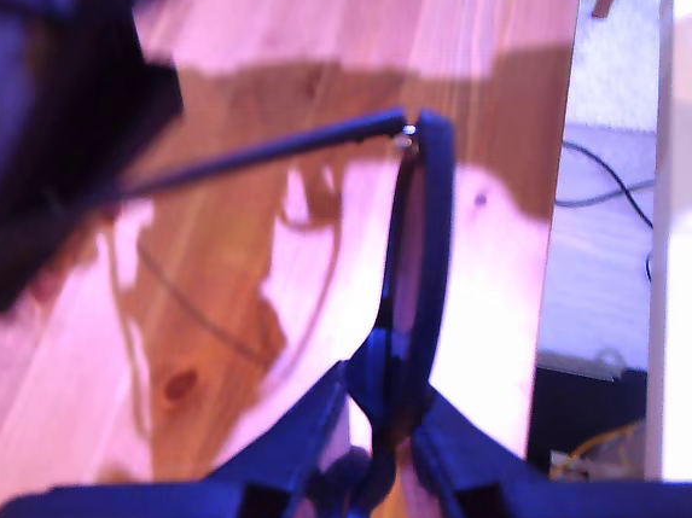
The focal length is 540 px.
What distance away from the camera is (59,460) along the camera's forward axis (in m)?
0.242

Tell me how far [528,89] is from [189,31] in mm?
202

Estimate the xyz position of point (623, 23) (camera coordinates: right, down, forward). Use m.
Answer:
(0.647, -0.549, 1.270)

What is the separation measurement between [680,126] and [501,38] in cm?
10.4

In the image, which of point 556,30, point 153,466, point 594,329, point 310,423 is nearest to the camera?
point 310,423

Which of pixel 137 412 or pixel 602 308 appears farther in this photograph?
pixel 602 308

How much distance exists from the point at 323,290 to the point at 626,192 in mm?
1045

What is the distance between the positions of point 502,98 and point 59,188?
239mm

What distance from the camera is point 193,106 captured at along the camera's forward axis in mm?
310

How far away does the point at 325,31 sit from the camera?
12.67 inches

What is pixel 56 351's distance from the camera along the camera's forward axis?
0.262 meters

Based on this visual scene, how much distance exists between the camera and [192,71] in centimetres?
32.0

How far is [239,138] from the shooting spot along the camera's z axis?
0.299 m

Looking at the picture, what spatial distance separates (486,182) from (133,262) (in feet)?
0.594

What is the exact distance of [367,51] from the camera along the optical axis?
0.313 metres

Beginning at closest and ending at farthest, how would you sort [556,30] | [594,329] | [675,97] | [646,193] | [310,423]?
[310,423] < [675,97] < [556,30] < [594,329] < [646,193]

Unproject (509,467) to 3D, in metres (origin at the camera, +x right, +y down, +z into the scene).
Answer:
(0.024, 0.031, 0.082)

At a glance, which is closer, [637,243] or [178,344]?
[178,344]

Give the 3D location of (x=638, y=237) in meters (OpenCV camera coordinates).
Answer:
(0.577, -0.043, 1.077)

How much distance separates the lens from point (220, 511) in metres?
0.055

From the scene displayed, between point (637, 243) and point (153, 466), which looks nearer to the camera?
point (153, 466)

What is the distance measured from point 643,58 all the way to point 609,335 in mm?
659

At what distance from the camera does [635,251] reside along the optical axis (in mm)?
1066
